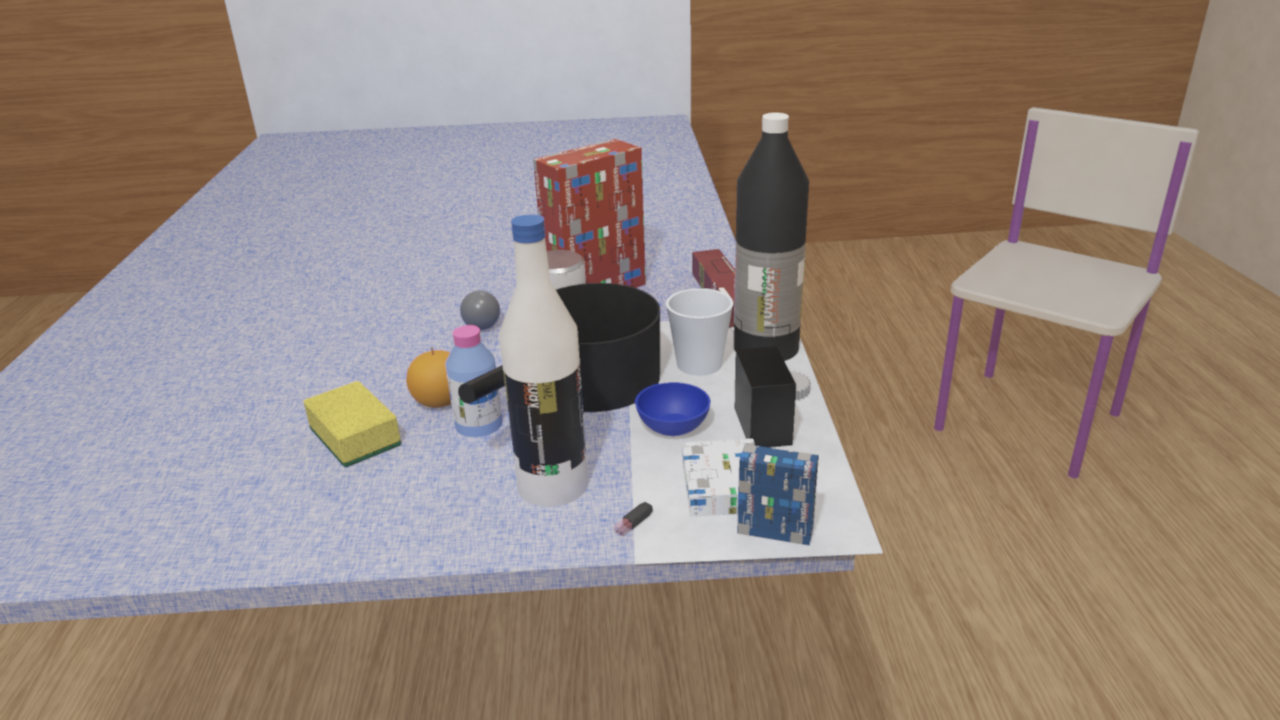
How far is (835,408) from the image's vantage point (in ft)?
9.24

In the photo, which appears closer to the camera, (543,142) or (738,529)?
(738,529)

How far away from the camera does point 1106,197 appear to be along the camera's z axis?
99.01 inches

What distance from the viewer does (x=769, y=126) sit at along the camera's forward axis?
3.555 feet

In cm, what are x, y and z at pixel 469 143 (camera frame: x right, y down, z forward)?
(-39.5, -50.2, 214.1)

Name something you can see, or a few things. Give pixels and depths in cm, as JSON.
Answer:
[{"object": "plug", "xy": [633, 518], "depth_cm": 91.9}, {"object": "ball", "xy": [480, 309], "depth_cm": 127.8}]

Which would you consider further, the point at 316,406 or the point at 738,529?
the point at 316,406

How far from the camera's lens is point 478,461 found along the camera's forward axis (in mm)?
1034

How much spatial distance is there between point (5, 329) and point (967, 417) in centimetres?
345.5

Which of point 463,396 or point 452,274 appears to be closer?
point 463,396

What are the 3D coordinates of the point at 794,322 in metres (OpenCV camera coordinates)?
(0.199, -0.048, 1.189)

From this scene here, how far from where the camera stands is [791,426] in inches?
40.44

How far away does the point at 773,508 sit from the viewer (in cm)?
88.4

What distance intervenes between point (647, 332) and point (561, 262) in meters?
0.21

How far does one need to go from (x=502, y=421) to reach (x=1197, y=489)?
6.928 feet

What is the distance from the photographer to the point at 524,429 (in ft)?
3.01

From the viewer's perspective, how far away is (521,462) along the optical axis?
0.94 m

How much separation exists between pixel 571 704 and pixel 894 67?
279.2cm
